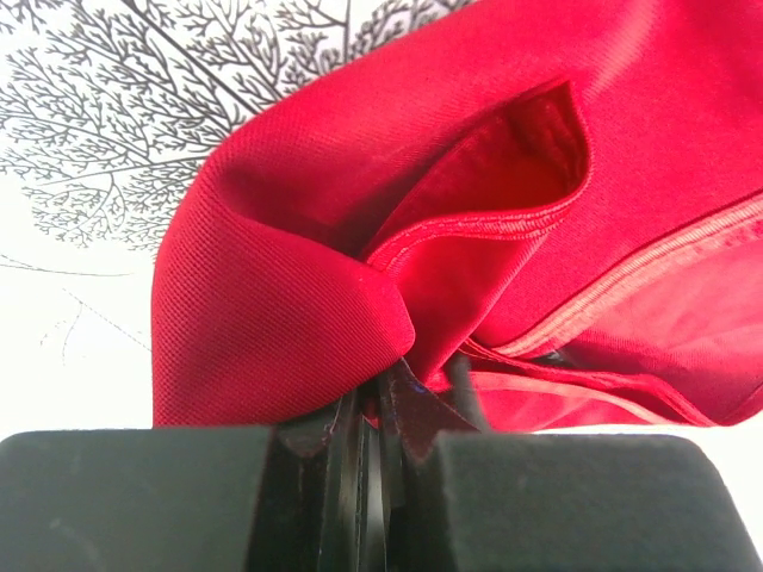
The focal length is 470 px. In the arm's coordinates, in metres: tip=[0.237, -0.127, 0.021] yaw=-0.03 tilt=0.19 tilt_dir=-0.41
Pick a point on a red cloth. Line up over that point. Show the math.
Red cloth: pixel (526, 181)
Spot straight below the gripper: (365, 334)
Error right in the picture ≈ 0.034 m
Error up in the picture ≈ 0.064 m
Picture right, in the arm's axes = (cos(yaw), sin(yaw)) = (cos(-0.03), sin(-0.03)) = (1.000, -0.030)
Picture up, in the arm's axes = (-sin(yaw), cos(yaw)) = (0.030, 1.000)
Move = error right * picture right + error up * picture up = 0.034 * (1.000, -0.030) + 0.064 * (0.030, 1.000) = (0.036, 0.063) m
New position = tip + move = (0.237, -0.127) + (0.036, 0.063) = (0.273, -0.064) m
Distance to move = sqrt(0.036^2 + 0.063^2) = 0.073 m
Lined up already (within 0.02 m)? 0.073 >= 0.02, so no
